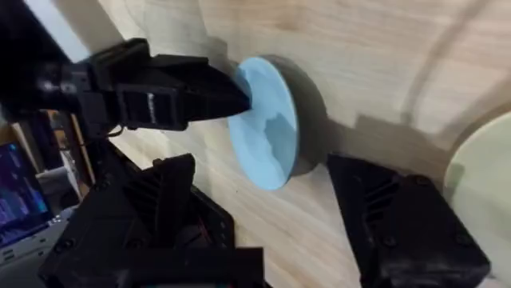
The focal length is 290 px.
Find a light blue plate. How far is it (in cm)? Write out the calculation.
Location: (263, 128)
Edges: (263, 58), (263, 188)
Size in the image = 188 − 58 = 130 px
True size ≈ 11.4 cm
Depth = focal length × true size / size in the image = 290 × 11.4 / 130 = 25.4 cm
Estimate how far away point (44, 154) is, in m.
2.072
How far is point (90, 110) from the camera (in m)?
0.227
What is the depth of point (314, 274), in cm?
30.1
